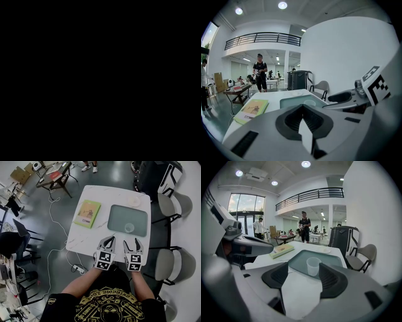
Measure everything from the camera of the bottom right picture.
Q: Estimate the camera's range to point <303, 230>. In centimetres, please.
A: 206.5 centimetres
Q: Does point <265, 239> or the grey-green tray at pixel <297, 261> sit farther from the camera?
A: point <265, 239>
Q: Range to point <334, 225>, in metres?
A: 5.654 metres
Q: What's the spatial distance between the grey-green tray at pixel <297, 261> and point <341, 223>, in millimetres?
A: 7148 millimetres
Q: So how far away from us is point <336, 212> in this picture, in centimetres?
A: 319.9 centimetres
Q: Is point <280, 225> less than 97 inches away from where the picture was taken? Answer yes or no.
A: no
